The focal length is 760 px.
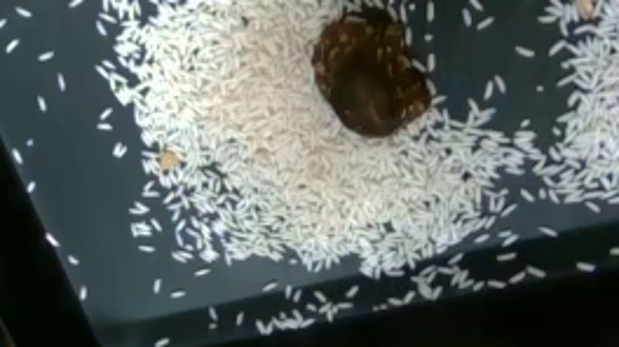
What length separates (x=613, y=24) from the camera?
0.874 feet

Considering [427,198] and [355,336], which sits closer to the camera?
[427,198]

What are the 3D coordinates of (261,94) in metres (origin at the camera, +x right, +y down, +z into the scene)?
(-0.018, -0.028, 0.275)

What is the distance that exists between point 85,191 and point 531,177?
0.547 feet

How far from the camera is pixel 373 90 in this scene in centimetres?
25.4

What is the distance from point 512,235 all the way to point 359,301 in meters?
0.063

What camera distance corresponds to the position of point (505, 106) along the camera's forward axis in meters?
0.279

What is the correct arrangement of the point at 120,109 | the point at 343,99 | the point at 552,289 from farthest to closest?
the point at 552,289
the point at 120,109
the point at 343,99

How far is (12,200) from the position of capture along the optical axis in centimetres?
29.7

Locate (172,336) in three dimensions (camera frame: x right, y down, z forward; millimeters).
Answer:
(-60, 70, 329)

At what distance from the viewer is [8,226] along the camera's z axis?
0.295 m

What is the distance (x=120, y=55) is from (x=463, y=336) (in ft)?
0.553

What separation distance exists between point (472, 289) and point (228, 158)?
106 millimetres

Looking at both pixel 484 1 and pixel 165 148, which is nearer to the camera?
pixel 484 1

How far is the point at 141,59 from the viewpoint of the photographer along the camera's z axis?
273mm

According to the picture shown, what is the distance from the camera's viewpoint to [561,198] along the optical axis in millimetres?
294

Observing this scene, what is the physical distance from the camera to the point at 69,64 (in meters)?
0.274

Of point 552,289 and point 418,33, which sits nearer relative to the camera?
point 418,33

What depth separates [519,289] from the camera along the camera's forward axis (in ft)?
1.021

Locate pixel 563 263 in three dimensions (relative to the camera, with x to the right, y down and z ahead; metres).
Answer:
(0.091, 0.032, 0.306)

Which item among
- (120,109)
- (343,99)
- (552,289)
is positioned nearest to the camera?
(343,99)

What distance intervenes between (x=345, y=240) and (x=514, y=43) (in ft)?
0.310

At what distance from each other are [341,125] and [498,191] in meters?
0.062
